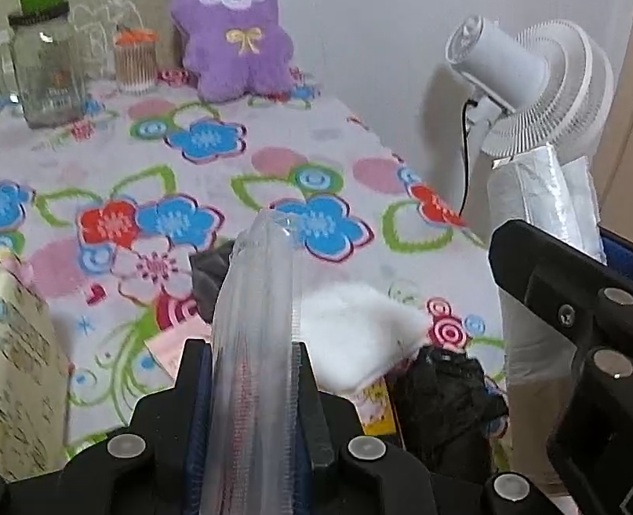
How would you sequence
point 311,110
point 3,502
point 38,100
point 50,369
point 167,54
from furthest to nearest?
1. point 167,54
2. point 311,110
3. point 38,100
4. point 50,369
5. point 3,502

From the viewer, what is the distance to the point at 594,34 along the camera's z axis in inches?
36.77

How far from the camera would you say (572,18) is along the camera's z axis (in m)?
0.879

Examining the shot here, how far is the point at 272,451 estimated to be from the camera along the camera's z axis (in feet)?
0.301

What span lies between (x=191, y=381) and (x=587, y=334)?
0.082m

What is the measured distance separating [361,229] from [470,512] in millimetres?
322

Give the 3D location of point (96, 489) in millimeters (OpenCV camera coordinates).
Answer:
(-33, 37, 63)

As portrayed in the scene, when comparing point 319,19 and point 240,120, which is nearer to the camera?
point 240,120

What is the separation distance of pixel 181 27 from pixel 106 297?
0.394m

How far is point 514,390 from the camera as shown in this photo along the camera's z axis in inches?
4.99

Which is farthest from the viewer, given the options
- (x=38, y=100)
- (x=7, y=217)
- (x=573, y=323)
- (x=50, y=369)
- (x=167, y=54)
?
(x=167, y=54)

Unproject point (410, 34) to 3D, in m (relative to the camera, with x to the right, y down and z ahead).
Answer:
(0.174, -0.379, 0.763)

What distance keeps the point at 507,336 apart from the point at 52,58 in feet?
1.694

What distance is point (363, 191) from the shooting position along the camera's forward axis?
42.9 cm

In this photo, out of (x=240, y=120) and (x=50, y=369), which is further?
(x=240, y=120)

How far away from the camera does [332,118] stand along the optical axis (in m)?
0.535

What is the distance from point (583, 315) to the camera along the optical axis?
9.0 centimetres

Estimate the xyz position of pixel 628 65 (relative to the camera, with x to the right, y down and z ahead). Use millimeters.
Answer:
(796, -446, 946)

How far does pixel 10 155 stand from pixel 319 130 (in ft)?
1.119

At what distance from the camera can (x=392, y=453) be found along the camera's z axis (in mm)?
80

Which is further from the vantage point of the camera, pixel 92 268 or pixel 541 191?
pixel 92 268

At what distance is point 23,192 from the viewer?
386 mm

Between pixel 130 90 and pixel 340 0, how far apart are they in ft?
1.169
